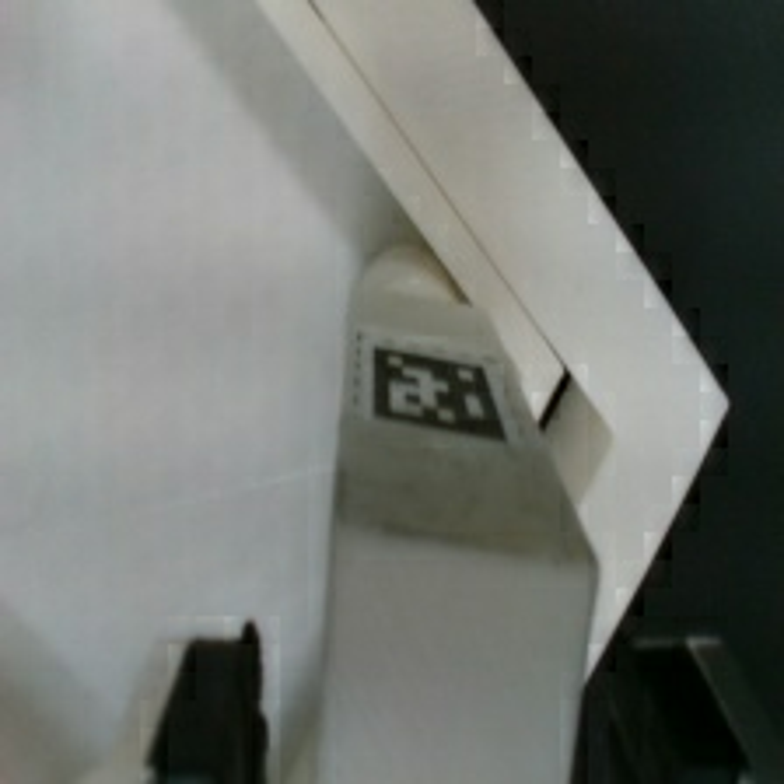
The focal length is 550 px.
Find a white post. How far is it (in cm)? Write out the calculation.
Pixel: (449, 579)
Opposite edges: (337, 510), (587, 542)
Size in the image = √((587 − 337)² + (542 − 510)²) = 252 px
Actual size ≈ 2.9 cm
Depth = focal length × actual size ÷ size in the image = 550 × 2.9 ÷ 252 = 6.3 cm
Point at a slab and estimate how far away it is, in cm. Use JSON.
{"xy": [141, 316], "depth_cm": 14.9}
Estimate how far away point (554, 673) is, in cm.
6.2
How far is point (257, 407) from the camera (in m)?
0.15
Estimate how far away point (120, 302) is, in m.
0.15
